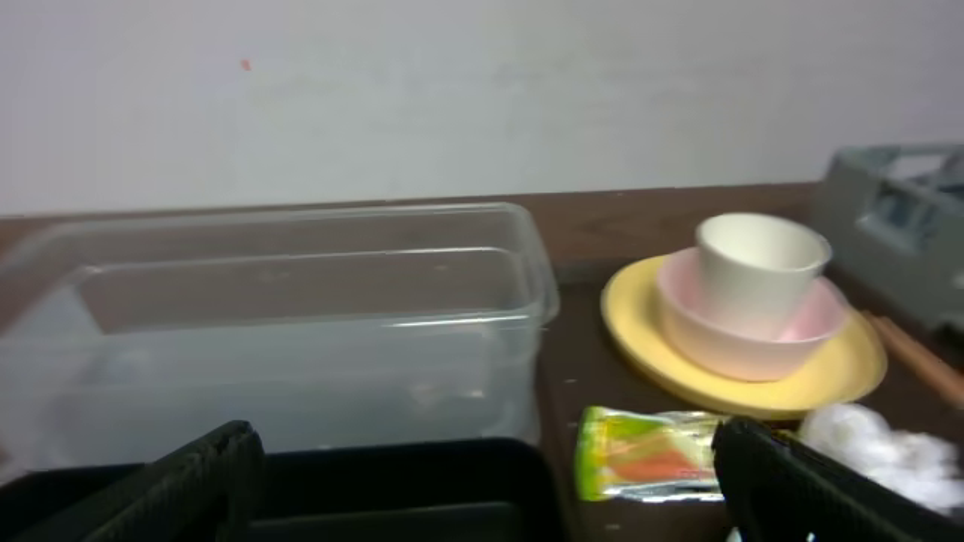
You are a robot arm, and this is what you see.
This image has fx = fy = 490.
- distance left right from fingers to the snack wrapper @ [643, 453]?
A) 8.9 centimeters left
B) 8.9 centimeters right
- B
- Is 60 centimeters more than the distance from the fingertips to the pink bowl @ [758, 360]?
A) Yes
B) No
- A
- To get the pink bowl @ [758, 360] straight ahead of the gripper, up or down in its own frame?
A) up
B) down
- B
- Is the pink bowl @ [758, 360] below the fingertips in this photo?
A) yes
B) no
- B
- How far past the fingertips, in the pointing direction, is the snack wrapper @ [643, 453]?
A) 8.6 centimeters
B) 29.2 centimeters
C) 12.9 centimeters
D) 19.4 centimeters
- C
